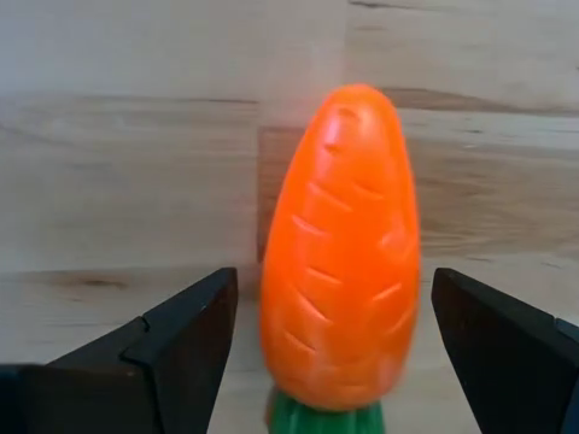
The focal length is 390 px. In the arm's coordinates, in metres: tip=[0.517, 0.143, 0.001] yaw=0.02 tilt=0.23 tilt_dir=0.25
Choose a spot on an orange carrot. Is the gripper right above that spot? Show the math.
Orange carrot: pixel (339, 246)
Spot straight below the gripper: (344, 288)
Error right in the image ~ -0.010 m
Error up in the image ~ 0.023 m
Image right, in the arm's axes = (cos(yaw), sin(yaw)) = (cos(0.02), sin(0.02)) = (1.000, 0.020)
Image up, in the arm's axes = (-sin(yaw), cos(yaw)) = (-0.020, 1.000)
Move = error right * image right + error up * image up = -0.010 * (1.000, 0.020) + 0.023 * (-0.020, 1.000) = (-0.010, 0.023) m
Target = tip + move = (0.517, 0.143) + (-0.010, 0.023) = (0.507, 0.166) m
Distance to move = sqrt((-0.010)**2 + 0.023**2) = 0.025 m
Lined up (within 0.02 m)? 0.025 >= 0.02, so no
